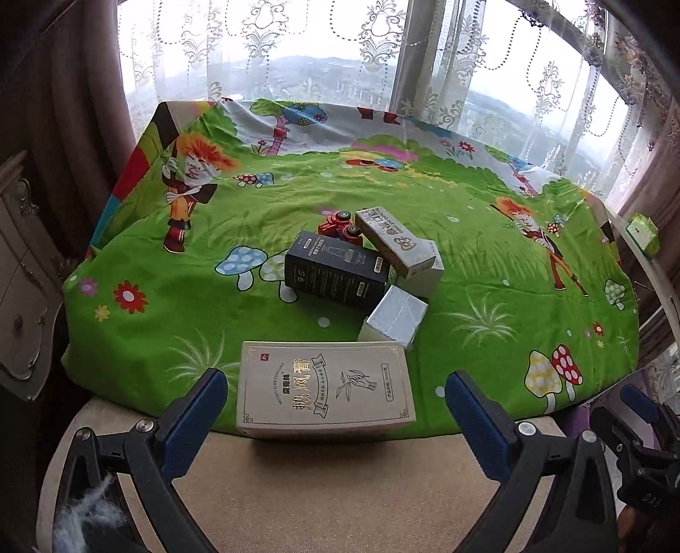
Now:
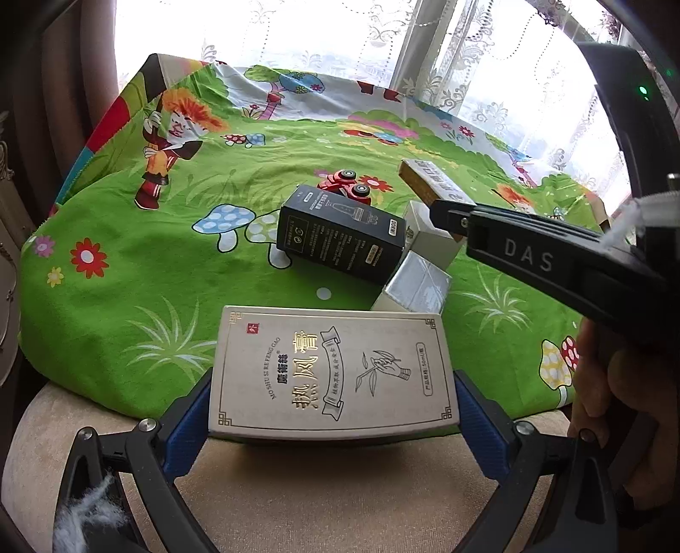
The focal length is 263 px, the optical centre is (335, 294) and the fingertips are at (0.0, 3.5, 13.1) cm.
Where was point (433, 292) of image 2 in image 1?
[408, 320]
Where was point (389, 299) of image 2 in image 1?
[370, 328]
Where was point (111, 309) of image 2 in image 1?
[152, 339]
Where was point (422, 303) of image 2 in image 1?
[397, 330]
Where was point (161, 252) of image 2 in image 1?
[190, 291]
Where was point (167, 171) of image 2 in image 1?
[189, 216]
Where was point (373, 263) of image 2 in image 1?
[363, 295]
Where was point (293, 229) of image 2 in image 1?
[296, 271]
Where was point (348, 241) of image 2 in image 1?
[340, 279]
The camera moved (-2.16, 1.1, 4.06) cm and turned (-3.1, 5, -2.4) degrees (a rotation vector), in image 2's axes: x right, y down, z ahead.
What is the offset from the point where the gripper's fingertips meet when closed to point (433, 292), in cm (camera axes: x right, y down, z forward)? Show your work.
Same point in image 1: (408, 320)
Lens distortion: small
Without the rotation = (408, 320) rotated by (3.1, -5, 2.4) degrees = (383, 308)
Parallax in x = 383 - 433 = -50 px
Pixels from centre = 383 - 335 = 48 px
Depth = (focal length * move right - pixels from centre * move ahead) / parallax = (263 * (-2.16) - 48 * 4.06) / (-50) = (-568.08 - 194.88) / (-50) = -762.96 / (-50) = 15.3 cm
Right of the camera ≈ 6.0 cm
Down from the camera ≈ -0.1 cm
Offset = (right, down, depth) - fingertips = (6.0, -0.1, 15.3) - (0.0, 3.5, 13.1) = (6.0, -3.6, 2.2) cm
Between the fingers? no
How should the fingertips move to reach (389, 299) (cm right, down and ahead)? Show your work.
Same point in image 1: (370, 328)
Lens distortion: small
Without the rotation = (370, 328) rotated by (3.1, -5, 2.4) degrees = (346, 314)
Parallax in x = 346 - 389 = -43 px
Pixels from centre = 346 - 335 = 11 px
Depth = (focal length * move right - pixels from centre * move ahead) / parallax = (263 * (-2.16) - 11 * 4.06) / (-43) = (-568.08 - 44.66) / (-43) = -612.74 / (-43) = 14.2 cm
Right of the camera = (x - centre x) * depth / focal length = (389 - 335) * 14.2 / 263 = 2.9 cm
Down from the camera = (y - centre y) * depth / focal length = (299 - 294) * 14.2 / 263 = 0.3 cm
Offset = (right, down, depth) - fingertips = (2.9, 0.3, 14.2) - (0.0, 3.5, 13.1) = (2.9, -3.2, 1.1) cm
Between the fingers? no
